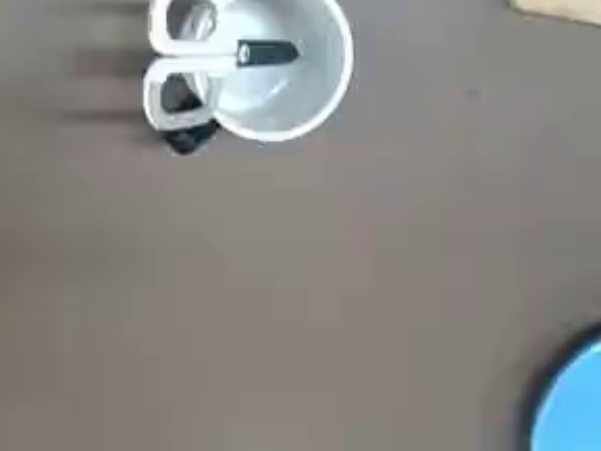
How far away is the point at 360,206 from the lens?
59.9 centimetres

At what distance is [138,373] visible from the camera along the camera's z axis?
0.58 m

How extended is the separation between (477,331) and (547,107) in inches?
7.14

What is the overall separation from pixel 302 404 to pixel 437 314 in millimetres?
126

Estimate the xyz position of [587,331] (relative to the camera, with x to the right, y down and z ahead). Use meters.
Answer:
(0.233, 0.087, 0.686)

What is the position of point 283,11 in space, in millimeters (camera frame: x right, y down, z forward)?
(-12, -136, 515)

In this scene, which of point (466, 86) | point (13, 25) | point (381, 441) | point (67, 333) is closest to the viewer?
point (13, 25)

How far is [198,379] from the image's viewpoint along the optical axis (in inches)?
23.57

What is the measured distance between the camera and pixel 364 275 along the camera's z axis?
615mm

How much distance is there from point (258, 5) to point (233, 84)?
54 mm

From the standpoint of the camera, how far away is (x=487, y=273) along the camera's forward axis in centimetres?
64.5

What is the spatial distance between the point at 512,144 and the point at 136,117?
0.28 meters

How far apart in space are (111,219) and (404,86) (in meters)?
0.23

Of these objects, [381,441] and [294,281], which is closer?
[294,281]

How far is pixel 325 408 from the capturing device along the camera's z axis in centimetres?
63.6

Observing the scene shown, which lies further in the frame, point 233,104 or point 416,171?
point 416,171

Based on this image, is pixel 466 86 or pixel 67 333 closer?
pixel 67 333

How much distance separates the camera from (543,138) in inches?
24.70

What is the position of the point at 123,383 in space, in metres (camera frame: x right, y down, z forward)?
(-0.131, 0.117, 0.582)

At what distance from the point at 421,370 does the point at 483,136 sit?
190mm

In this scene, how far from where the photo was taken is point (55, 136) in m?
0.52

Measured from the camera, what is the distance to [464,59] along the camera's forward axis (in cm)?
59.3

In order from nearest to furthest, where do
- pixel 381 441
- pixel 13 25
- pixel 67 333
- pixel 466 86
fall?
pixel 13 25 → pixel 67 333 → pixel 466 86 → pixel 381 441
